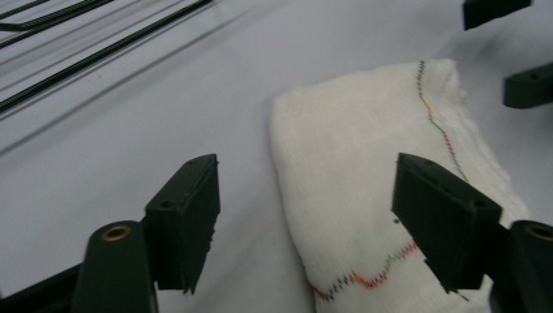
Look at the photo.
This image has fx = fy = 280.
Prompt: Which is closer to the camera if you compare the spot at pixel x=381, y=24 and the spot at pixel x=515, y=184?
Response: the spot at pixel x=515, y=184

Prompt: Roughly how far is the spot at pixel x=298, y=202 from the spot at pixel x=279, y=291 in the actual scene?
Response: 1.8 inches

Prompt: How far away does the spot at pixel x=279, y=291 sit from the point where this was shot?
Response: 5.3 inches

Prompt: the spot at pixel x=298, y=202 further from lens than the spot at pixel x=431, y=91
(Y/N)
Response: N

Prompt: I'm checking: the spot at pixel x=138, y=171 further than 10 inches from the camera? (Y/N)
Response: N

Prompt: What's the distance from my viewpoint to the spot at pixel x=251, y=110?
Response: 7.1 inches

